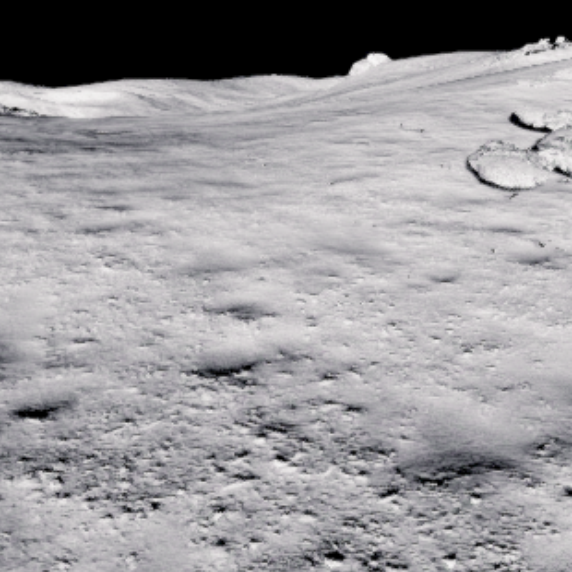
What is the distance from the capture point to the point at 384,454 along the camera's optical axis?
160 inches

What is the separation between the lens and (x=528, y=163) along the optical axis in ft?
30.3

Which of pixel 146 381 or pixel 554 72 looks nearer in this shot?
pixel 146 381

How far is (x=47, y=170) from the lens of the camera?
12631 millimetres

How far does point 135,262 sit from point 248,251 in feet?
4.29

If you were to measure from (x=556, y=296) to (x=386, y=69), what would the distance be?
67.8 m

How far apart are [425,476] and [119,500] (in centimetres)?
187

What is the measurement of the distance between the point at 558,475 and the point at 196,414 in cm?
262

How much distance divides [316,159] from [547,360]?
25.9 ft

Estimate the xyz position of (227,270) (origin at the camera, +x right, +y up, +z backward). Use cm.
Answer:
(-63, 21, -719)

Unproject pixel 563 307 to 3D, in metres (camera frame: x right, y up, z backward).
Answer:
(2.96, -0.23, -5.89)

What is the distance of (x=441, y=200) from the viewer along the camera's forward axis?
360 inches

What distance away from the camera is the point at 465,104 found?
49.5 ft

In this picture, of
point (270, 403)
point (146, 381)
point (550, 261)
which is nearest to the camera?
point (270, 403)

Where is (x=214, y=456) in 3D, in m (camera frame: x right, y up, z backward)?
(-0.43, -1.12, -4.21)

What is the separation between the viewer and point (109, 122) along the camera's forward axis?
2519cm

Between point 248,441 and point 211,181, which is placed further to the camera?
point 211,181

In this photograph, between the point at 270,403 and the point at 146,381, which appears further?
the point at 146,381

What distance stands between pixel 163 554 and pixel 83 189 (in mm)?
8568

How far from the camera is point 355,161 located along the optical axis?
38.0 feet

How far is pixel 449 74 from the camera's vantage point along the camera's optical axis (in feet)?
167

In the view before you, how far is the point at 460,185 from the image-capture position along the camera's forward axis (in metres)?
9.67

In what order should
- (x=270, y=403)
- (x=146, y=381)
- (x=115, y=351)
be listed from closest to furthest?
(x=270, y=403)
(x=146, y=381)
(x=115, y=351)
